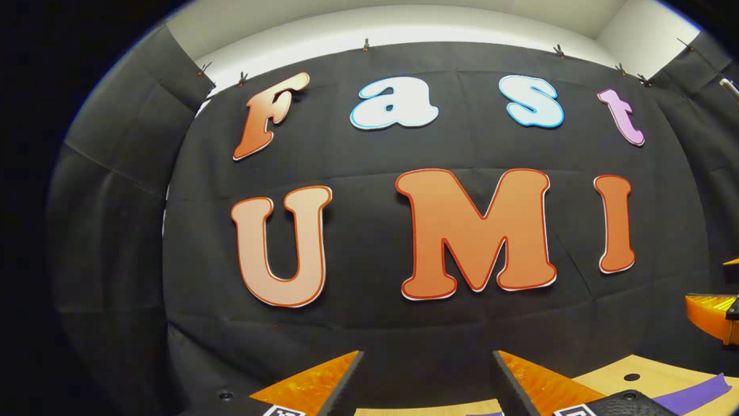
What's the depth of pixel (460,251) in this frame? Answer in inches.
~21.1 inches
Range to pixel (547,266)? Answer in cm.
~48.8 centimeters
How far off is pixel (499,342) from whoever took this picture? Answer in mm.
~489 millimeters
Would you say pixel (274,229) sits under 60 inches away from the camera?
yes
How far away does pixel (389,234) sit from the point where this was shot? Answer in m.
~0.584 meters
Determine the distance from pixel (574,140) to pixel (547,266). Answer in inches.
~17.7 inches
